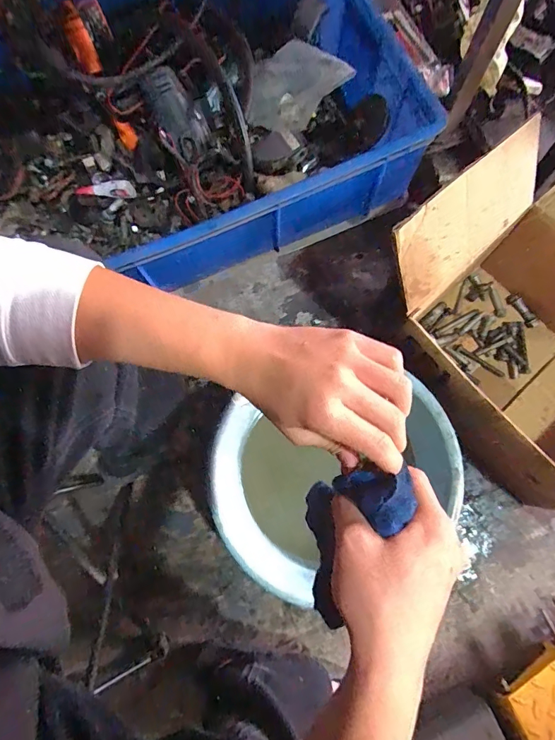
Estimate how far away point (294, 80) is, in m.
0.56
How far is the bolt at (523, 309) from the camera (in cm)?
83.5
